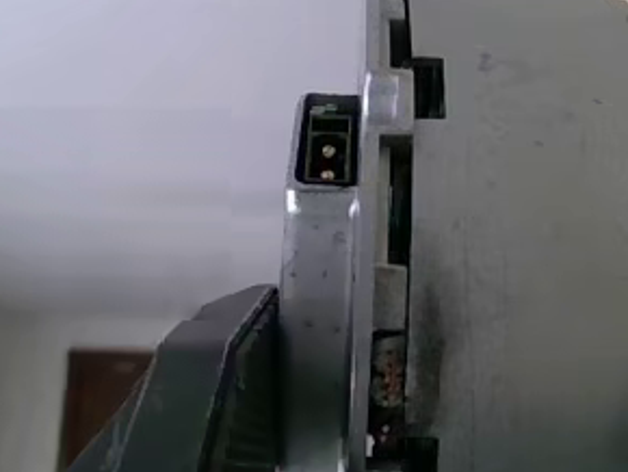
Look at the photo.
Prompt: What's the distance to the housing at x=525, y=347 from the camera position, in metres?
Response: 0.080

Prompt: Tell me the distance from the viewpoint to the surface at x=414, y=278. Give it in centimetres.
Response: 8.2

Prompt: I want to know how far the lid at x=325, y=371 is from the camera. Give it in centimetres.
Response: 8.8

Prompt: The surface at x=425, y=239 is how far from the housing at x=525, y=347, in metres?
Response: 0.014

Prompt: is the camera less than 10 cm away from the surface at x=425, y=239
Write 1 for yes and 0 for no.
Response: 1

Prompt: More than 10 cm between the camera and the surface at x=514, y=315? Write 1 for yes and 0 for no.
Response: 0

